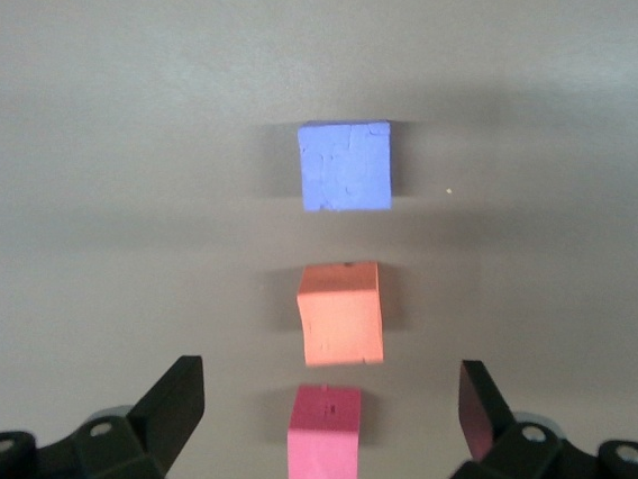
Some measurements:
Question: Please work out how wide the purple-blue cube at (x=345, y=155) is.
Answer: Around 5.9 cm.

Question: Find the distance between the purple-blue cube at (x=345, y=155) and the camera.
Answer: Around 29.4 cm.

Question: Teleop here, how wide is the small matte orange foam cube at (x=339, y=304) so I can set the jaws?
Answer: Around 5.9 cm.

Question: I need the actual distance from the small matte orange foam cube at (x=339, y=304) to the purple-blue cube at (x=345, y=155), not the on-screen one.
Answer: Around 10.8 cm.

